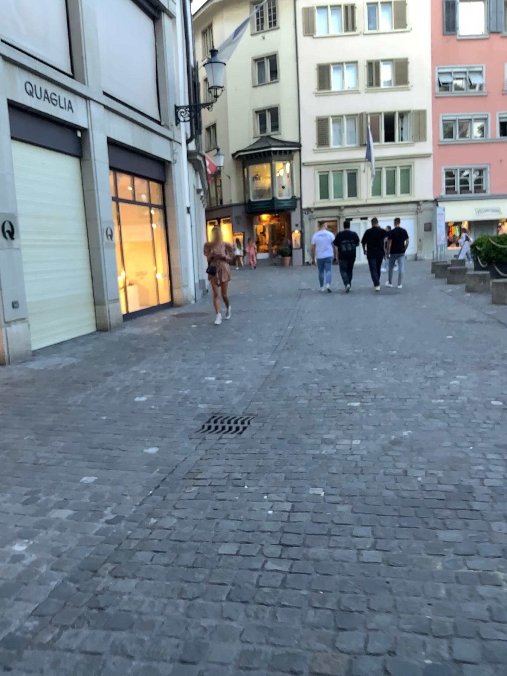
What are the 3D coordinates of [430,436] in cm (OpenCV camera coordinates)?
(115, 68, 364)

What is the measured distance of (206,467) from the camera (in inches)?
133

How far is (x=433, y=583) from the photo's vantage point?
2059 mm

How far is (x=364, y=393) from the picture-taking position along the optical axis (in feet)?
15.7

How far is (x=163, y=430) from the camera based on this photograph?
4.12 m

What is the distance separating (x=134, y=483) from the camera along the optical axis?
3188 mm

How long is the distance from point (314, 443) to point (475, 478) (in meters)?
1.05

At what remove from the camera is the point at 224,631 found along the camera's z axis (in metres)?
1.88

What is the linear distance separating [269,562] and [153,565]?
48cm

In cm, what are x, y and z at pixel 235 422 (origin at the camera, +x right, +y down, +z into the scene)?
(-13, 69, 424)

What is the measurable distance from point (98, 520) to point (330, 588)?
1.25 metres

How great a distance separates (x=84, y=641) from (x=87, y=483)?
138 centimetres

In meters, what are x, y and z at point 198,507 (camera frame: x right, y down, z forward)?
(-0.27, 0.89, 2.85)

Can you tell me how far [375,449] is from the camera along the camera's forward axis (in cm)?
346

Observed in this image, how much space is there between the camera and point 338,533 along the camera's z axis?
2465 millimetres

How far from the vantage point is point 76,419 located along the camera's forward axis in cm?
439

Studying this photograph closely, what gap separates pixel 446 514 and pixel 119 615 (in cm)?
147
